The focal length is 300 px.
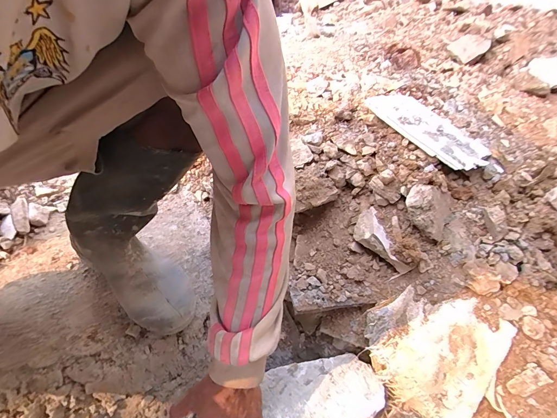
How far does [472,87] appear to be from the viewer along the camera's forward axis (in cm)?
66.4

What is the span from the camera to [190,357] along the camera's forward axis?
51.2 cm

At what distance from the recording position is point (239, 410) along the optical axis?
378 mm

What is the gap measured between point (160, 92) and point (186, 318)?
13.87 inches

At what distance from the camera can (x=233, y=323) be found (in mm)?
339

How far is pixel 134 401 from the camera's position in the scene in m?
0.49

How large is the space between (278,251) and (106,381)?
0.37 metres

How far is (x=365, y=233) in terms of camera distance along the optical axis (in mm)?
514

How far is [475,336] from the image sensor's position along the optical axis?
452 mm

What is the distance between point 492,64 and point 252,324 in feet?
2.79

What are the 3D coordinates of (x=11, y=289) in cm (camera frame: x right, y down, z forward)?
(-46.5, 13.9, 53.0)

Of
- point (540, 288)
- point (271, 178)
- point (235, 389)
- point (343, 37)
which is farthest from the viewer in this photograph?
point (343, 37)

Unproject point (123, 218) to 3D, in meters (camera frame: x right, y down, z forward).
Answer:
(-0.237, 0.015, 0.465)

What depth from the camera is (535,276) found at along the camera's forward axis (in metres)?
0.45

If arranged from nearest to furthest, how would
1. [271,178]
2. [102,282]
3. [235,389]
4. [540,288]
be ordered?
[271,178] → [235,389] → [540,288] → [102,282]

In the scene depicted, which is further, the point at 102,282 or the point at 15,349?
the point at 102,282

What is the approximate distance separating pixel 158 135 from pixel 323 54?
1.890ft

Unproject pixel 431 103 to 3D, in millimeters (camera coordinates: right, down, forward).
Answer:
(290, -199, 578)

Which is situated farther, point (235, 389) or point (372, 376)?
point (372, 376)

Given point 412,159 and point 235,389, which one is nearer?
point 235,389

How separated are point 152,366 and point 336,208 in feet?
1.34

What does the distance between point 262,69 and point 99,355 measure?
1.600 ft

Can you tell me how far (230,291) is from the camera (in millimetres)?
326
